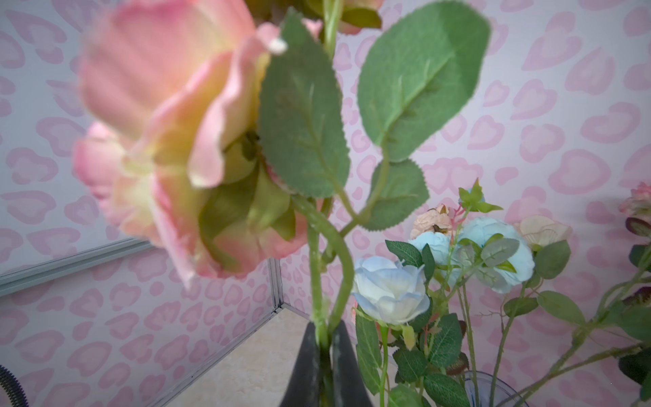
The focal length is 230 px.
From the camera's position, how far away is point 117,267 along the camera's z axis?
0.548 meters

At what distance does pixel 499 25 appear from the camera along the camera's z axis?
416 mm

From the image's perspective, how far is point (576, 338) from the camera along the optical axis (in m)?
0.296

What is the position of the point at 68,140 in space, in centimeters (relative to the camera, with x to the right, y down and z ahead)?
(-52.3, -12.4, 46.8)

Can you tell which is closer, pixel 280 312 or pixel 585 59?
pixel 585 59

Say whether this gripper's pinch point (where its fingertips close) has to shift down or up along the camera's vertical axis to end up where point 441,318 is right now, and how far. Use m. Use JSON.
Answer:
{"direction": "down", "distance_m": 0.063}

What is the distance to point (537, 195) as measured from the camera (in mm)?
426

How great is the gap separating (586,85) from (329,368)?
564mm

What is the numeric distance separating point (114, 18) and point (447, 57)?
0.078 m

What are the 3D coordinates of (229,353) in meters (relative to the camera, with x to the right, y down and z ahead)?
(-0.293, 0.435, 0.709)

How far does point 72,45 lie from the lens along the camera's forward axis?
459 mm

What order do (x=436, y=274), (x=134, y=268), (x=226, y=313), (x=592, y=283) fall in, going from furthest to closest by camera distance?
(x=226, y=313)
(x=134, y=268)
(x=592, y=283)
(x=436, y=274)

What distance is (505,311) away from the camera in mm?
375

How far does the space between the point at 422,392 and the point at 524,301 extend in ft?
0.851

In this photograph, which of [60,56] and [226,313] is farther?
[226,313]

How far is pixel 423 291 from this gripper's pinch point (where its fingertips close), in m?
0.135

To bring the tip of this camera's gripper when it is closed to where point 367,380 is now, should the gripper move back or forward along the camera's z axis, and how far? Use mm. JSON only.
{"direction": "forward", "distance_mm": 135}

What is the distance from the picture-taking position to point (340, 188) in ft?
0.239

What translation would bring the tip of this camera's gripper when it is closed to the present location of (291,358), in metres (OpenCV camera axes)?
(-0.095, 0.380, 0.587)

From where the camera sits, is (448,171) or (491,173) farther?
(448,171)

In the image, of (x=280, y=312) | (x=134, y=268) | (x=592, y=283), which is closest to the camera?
(x=592, y=283)

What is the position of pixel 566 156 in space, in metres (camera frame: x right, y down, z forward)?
(0.422, -0.079, 0.395)

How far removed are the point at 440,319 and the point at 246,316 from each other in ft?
2.614

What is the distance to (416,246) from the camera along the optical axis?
268 millimetres

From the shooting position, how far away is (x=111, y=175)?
57 millimetres

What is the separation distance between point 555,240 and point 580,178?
131mm
